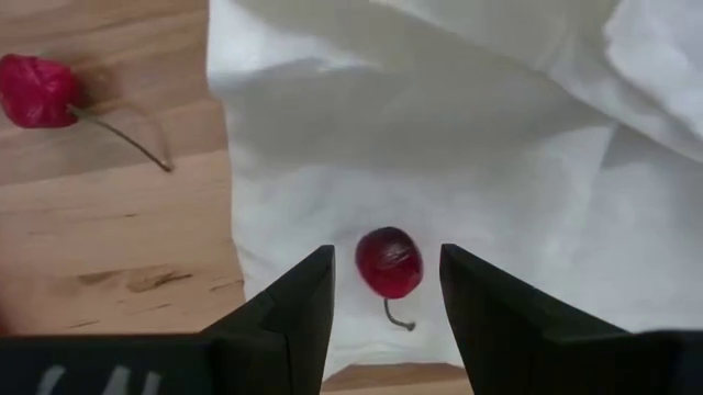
Question: With depth held fixed, what translation aligns the gripper with the white cloth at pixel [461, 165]?
Options: 2.3 centimetres to the right, 2.5 centimetres up | 2.3 centimetres to the left, 2.5 centimetres up | 2.3 centimetres to the left, 2.5 centimetres down | 2.3 centimetres to the right, 2.5 centimetres down
Answer: 2.3 centimetres to the right, 2.5 centimetres up

Question: Let me know the depth of the dark red cherry.
Options: 6.5 centimetres | 11.7 centimetres
Answer: 11.7 centimetres

Question: To center the dark red cherry on the gripper's axis, what sideways and vertical motion is required?
Answer: 0.1 centimetres to the left, 0.5 centimetres down

Question: How much does the wrist need to advance for the fingertips to be even with the white cloth?
Answer: 1.7 centimetres

